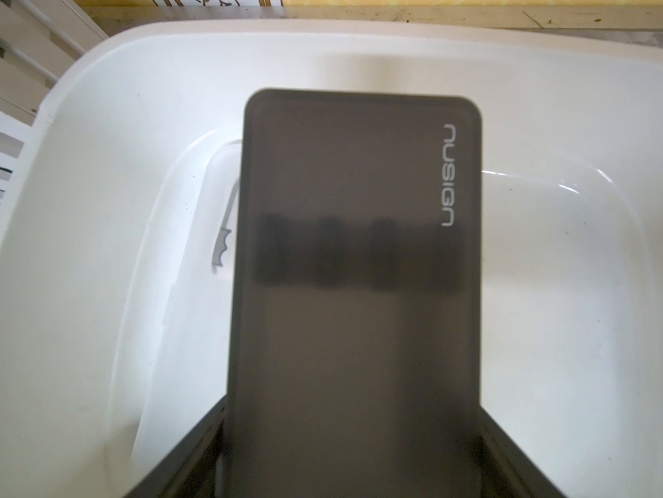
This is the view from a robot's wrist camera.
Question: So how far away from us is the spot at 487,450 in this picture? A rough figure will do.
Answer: about 71mm

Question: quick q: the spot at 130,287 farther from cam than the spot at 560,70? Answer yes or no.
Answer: yes

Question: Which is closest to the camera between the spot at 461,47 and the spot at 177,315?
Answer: the spot at 461,47

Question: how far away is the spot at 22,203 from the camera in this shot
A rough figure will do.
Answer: about 141mm

